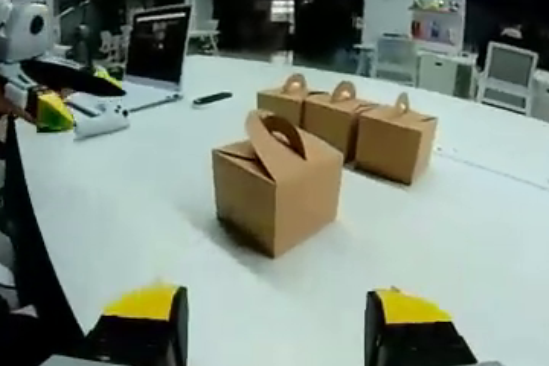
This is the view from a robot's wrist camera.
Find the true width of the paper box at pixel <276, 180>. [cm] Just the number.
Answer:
13
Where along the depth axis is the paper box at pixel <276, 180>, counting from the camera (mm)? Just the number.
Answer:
267
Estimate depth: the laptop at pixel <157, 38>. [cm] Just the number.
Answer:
89
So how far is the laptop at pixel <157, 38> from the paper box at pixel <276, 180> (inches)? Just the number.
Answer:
31
